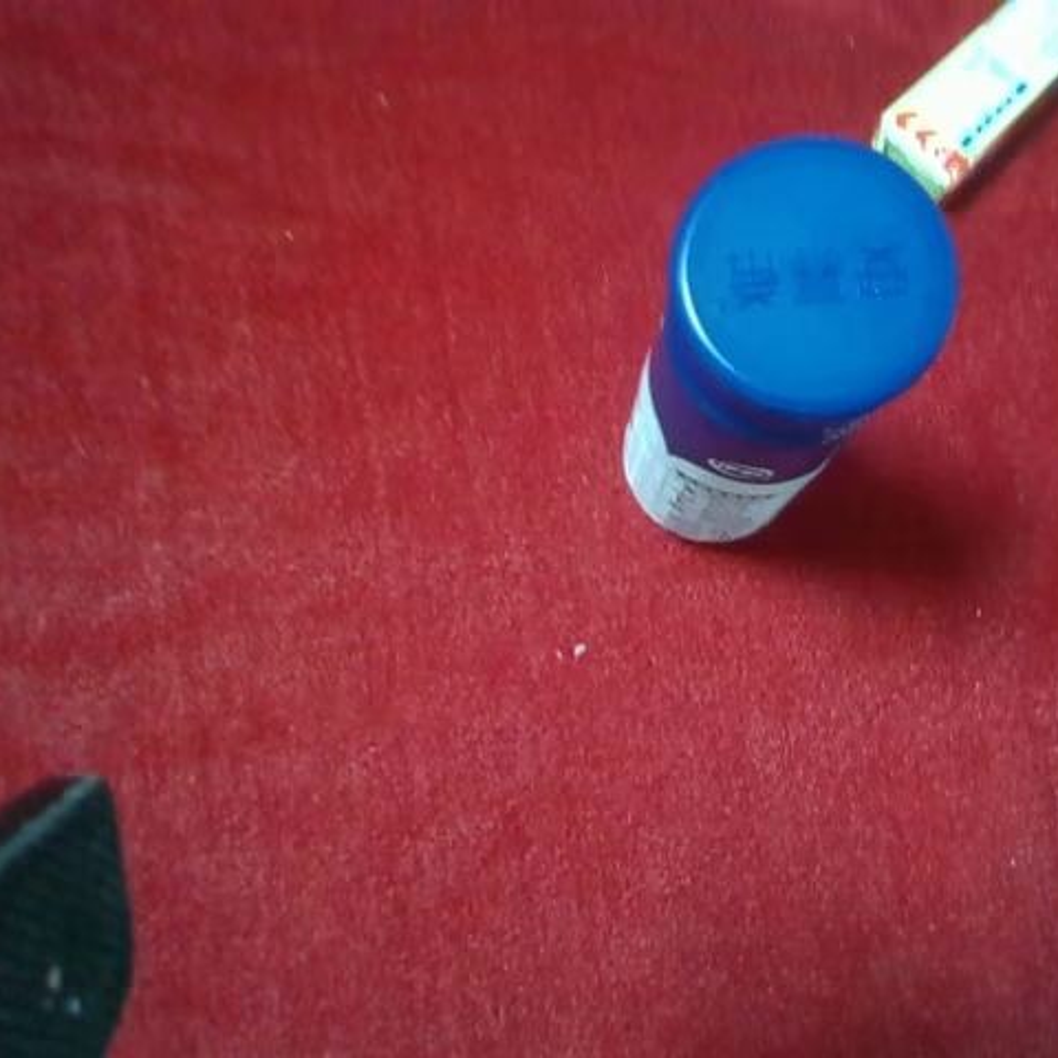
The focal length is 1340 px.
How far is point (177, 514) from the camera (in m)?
0.391
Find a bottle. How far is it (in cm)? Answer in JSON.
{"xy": [812, 274], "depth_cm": 22.8}
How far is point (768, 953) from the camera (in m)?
0.383
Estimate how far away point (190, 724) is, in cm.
38.3
